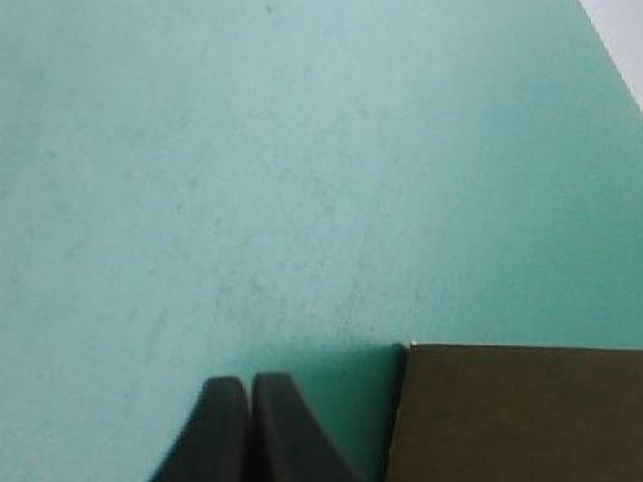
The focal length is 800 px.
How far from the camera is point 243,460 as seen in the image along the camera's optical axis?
94 millimetres

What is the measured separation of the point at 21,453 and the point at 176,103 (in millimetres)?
119

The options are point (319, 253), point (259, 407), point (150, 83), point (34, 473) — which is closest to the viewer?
point (259, 407)

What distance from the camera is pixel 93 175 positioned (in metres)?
0.228

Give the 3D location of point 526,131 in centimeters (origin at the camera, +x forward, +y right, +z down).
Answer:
(49.0, 12.0, -6.5)

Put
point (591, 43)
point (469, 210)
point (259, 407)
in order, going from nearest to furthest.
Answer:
point (259, 407) < point (469, 210) < point (591, 43)

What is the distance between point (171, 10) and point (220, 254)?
0.083 meters

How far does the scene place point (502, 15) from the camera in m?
0.485

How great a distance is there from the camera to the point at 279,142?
0.984 feet

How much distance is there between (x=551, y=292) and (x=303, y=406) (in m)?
0.406

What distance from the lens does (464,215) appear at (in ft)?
1.358

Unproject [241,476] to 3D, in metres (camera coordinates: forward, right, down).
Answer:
(0.092, -0.009, 0.027)

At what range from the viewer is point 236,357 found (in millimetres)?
267

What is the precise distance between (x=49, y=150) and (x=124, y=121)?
30mm

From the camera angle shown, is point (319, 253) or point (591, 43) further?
point (591, 43)

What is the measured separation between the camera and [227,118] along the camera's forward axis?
27.8 cm

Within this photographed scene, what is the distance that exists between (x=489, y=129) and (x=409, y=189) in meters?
0.101

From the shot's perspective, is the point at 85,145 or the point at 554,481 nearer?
the point at 85,145

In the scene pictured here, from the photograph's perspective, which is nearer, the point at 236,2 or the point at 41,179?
the point at 41,179

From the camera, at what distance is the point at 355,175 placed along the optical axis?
33.9cm

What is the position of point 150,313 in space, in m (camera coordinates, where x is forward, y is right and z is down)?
(0.239, -0.051, 0.022)

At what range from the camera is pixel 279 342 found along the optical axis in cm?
28.5

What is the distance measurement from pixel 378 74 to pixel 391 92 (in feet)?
0.039
